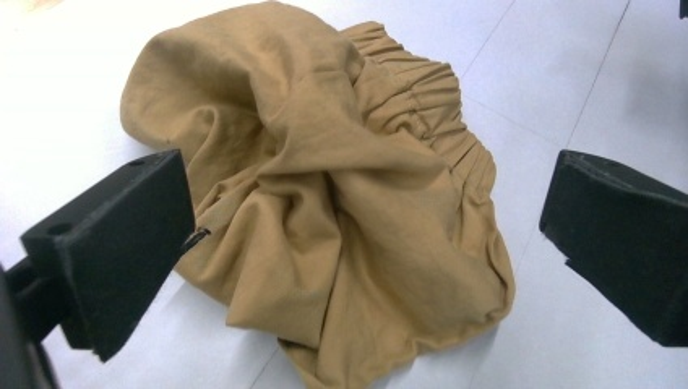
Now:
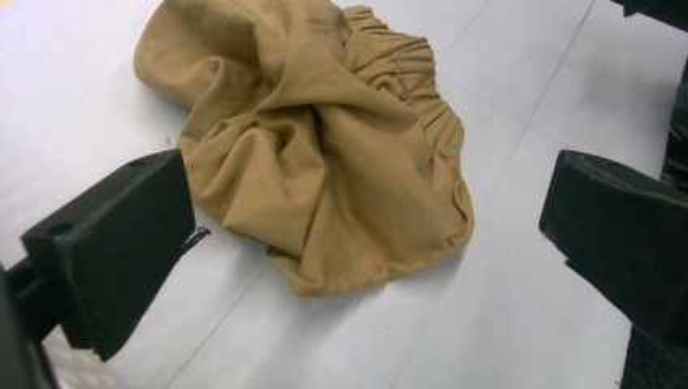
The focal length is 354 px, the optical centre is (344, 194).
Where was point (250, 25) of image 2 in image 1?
[245, 74]
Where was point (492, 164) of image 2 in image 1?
[528, 201]
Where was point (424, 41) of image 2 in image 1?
[447, 68]
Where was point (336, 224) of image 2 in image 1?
[356, 300]
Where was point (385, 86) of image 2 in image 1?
[404, 127]
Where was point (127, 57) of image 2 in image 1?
[116, 99]
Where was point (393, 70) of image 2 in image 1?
[413, 107]
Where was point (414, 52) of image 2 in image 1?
[437, 83]
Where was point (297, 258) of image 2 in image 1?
[314, 350]
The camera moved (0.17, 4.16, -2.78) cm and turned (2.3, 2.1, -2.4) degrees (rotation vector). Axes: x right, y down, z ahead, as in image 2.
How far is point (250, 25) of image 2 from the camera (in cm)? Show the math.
Same point in image 1: (245, 74)
Lens distortion: small
Corrected for the turn = (245, 74) rotated by (-2.3, -2.1, 2.4) degrees = (237, 84)
Disparity in y = 84 − 25 = 59 px
Pixels from centre = 84 − 194 = -110 px
Depth = (focal length × move down − pixels from centre × move ahead) ÷ disparity = (354 × 4.16 − (-110) × (-2.78)) ÷ 59 = (1472.64 − 305.8) ÷ 59 = 1166.84 ÷ 59 = 19.8 cm
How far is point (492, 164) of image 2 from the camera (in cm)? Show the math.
Same point in image 1: (528, 201)
Lens distortion: small
Corrected for the turn = (528, 201) rotated by (-2.3, -2.1, 2.4) degrees = (511, 222)
Disparity in y = 222 − 164 = 58 px
Pixels from centre = 222 − 194 = 28 px
Depth = (focal length × move down − pixels from centre × move ahead) ÷ disparity = (354 × 4.16 − 28 × (-2.78)) ÷ 58 = (1472.64 − (-77.84)) ÷ 58 = 1550.48 ÷ 58 = 26.7 cm
